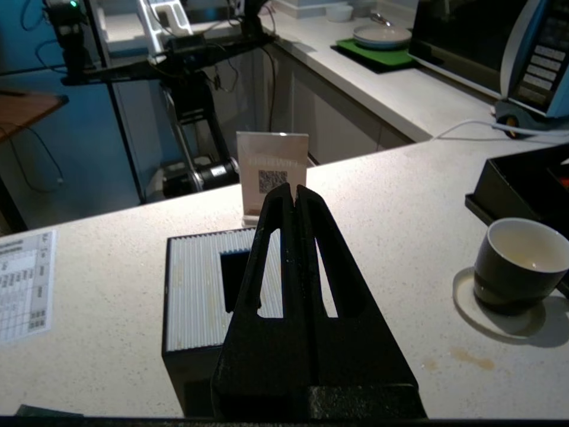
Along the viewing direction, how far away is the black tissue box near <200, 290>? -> Close to 33.1 cm.
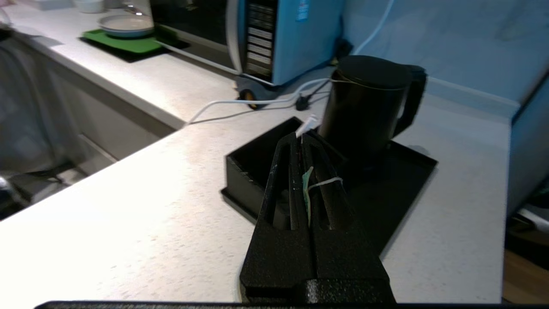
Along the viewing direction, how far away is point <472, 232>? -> Close to 43.4 cm.
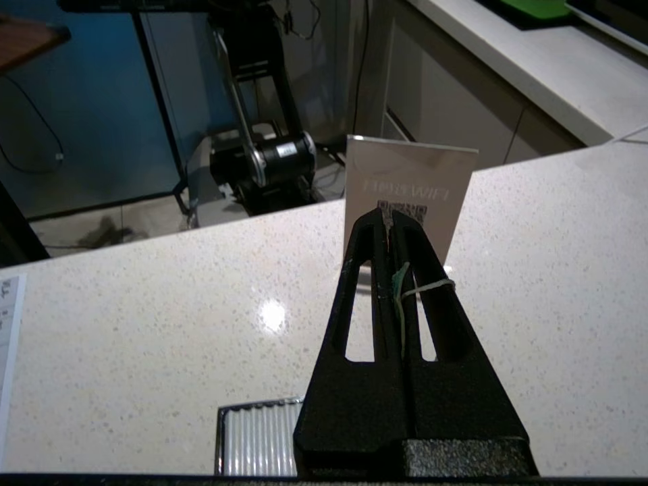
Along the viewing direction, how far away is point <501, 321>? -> Close to 40.8 cm.
